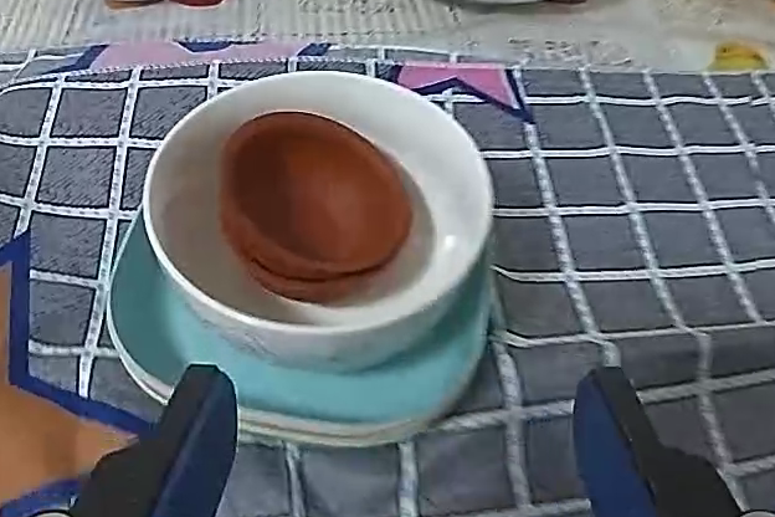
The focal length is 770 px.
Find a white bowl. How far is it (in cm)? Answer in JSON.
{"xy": [453, 195], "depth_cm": 28.5}
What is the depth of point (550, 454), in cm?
27.7
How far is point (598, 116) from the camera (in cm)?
41.3
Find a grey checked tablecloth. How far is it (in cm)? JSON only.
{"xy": [729, 219], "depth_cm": 37.1}
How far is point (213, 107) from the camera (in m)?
0.288
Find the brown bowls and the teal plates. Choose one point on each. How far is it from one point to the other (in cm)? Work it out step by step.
Brown bowls: at (311, 199), depth: about 28.6 cm
Teal plates: at (292, 382), depth: about 26.2 cm
Difference across the image: about 6.4 cm
Depth difference = 28.6 - 26.2 = 2.4 cm
Total distance = sqrt(difference across the image^2 + depth difference^2) = sqrt(6.4^2 + 2.4^2) = 6.8 cm
